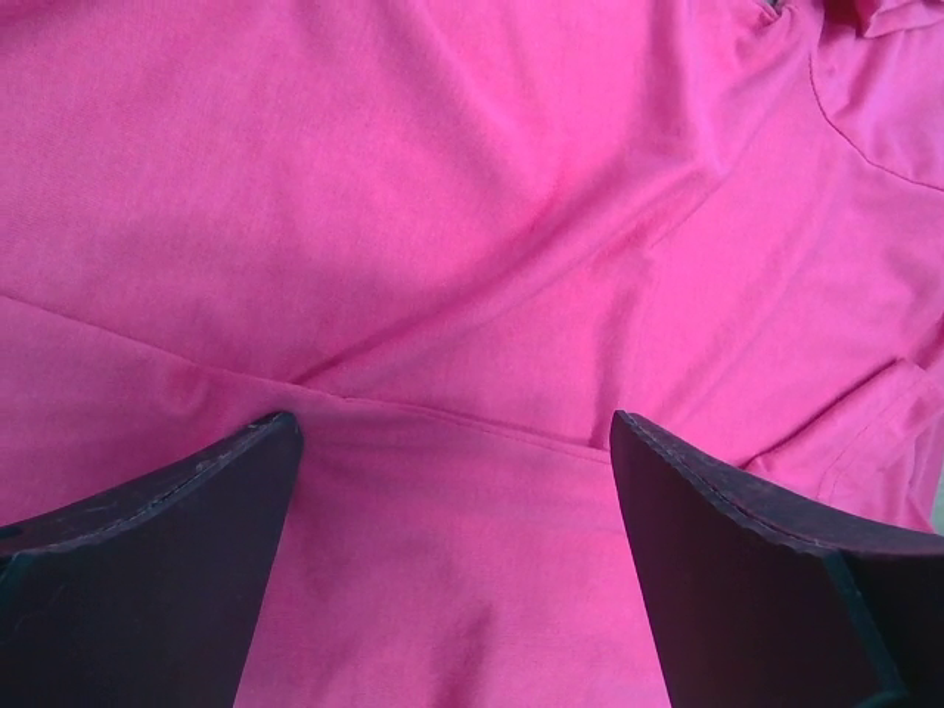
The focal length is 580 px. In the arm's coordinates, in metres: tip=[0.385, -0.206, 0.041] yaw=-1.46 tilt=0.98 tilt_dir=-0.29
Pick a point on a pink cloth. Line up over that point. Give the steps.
Pink cloth: at (447, 229)
Where the gripper would land: (419, 417)
Offset right in the image ~ 0.009 m
Offset up in the image ~ 0.055 m
Image right, in the arm's axes = (cos(yaw), sin(yaw)) = (cos(-1.46), sin(-1.46)) = (0.111, -0.994)
Image up, in the arm's axes = (-sin(yaw), cos(yaw)) = (0.994, 0.111)
Move = offset right * image right + offset up * image up = 0.009 * (0.111, -0.994) + 0.055 * (0.994, 0.111) = (0.056, -0.003) m
New position = tip + move = (0.385, -0.206) + (0.056, -0.003) = (0.441, -0.209) m
Length of the move = sqrt(0.056**2 + (-0.003)**2) = 0.056 m
Lined up before the move (within 0.02 m)? 0.056 >= 0.02, so no
